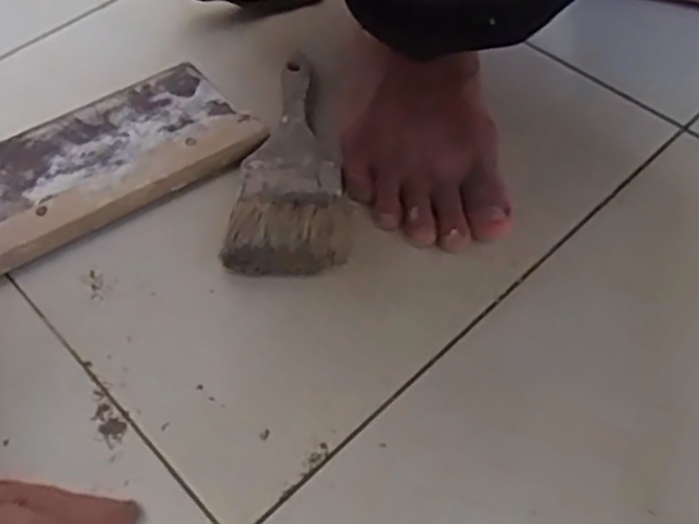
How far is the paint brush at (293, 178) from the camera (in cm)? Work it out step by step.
Edge pixels: (303, 54), (248, 275)
Physical size across the line of sight ≈ 14.5 cm
Apparent size = √((303 − 248)² + (275 − 54)²) = 228 px
Focal length ≈ 750 px
Distance from the camera = focal length × physical size ÷ apparent size = 750 × 14.5 ÷ 228 = 47.7 cm
